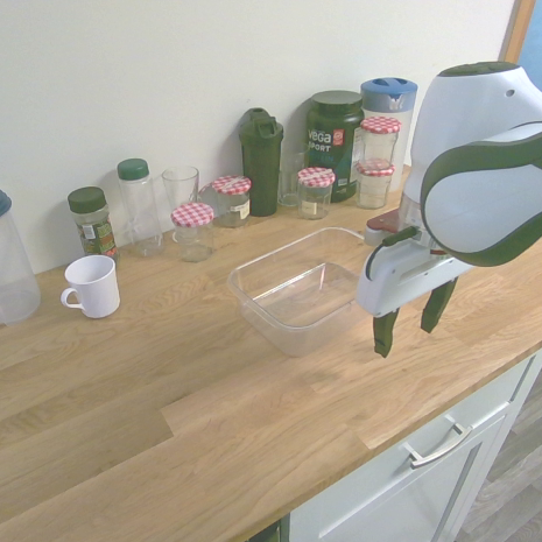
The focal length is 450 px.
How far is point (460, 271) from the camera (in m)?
0.57
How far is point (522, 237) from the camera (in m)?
0.33
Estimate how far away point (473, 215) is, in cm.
34.2
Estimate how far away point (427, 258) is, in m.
0.51
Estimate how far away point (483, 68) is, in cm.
40.4
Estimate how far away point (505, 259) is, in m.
0.35
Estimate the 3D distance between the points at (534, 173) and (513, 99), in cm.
12.5
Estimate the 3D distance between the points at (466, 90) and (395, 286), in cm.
20.5
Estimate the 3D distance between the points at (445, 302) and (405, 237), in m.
0.17
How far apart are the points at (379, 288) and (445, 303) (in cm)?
17.2
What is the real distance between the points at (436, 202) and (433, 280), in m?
0.20
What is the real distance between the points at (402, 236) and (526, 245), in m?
0.16
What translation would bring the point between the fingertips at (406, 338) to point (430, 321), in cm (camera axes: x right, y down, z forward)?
3.6, -2.4, 0.5
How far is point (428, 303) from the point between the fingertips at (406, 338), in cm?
5.7
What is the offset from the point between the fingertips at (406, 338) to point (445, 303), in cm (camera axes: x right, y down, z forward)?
4.7, -4.9, -1.5
